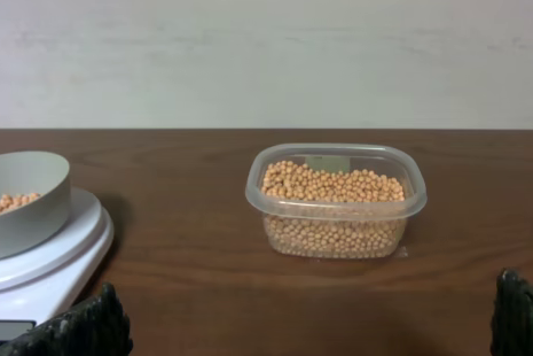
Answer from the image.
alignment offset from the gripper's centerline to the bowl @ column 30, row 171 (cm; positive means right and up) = (-26.6, -6.5)
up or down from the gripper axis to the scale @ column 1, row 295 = down
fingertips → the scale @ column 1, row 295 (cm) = 30.9
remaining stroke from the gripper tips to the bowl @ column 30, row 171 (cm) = 26.0
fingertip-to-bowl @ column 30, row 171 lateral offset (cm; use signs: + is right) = -26.6
